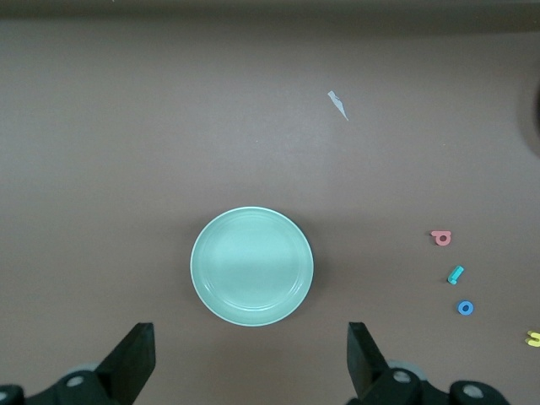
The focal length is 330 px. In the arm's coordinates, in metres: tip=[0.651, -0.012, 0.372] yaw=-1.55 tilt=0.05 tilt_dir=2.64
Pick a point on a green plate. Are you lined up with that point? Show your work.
Green plate: at (251, 259)
Going straight down, the gripper lands at: (271, 215)
Offset right in the image ≈ -0.035 m
Offset up in the image ≈ -0.075 m
Image right, in the arm's axes = (cos(yaw), sin(yaw)) = (cos(-1.55), sin(-1.55)) = (0.021, -1.000)
Image up, in the arm's axes = (-sin(yaw), cos(yaw)) = (1.000, 0.021)
Move = offset right · image right + offset up · image up = -0.035 · (0.021, -1.000) + (-0.075) · (1.000, 0.021) = (-0.076, 0.033) m
Target = tip + move = (0.651, -0.012) + (-0.076, 0.033) = (0.575, 0.021) m
Length of the move = √((-0.076)² + 0.033²) = 0.083 m
Lined up (within 0.02 m)? 0.083 ≥ 0.02, so no
